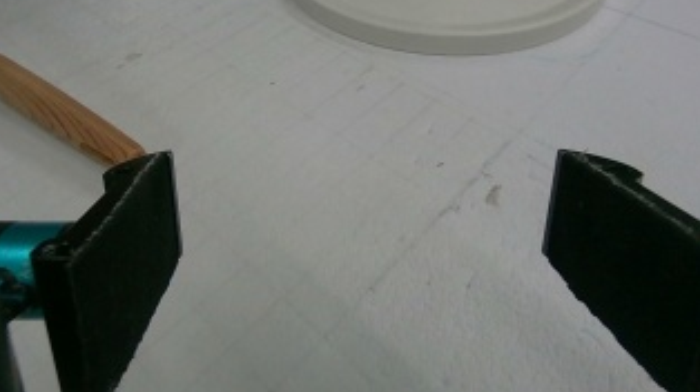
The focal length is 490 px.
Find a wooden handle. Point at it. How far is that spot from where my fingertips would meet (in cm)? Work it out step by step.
Where the fingertips would meet: at (349, 188), depth ≈ 11.2 cm
Wooden handle: at (41, 101), depth ≈ 21.6 cm
Forward = object depth - fingertip depth = 21.6 - 11.2 = 10.4 cm
Right of the fingertips ≈ -13.0 cm
Down from the fingertips ≈ -3.3 cm
Distance = √(forward² + right² + down²) = √(10.4² + (-13.0)² + (-3.3)²) = 17.0 cm
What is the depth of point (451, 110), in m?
0.227
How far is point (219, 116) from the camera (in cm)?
23.2
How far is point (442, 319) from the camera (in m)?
0.161
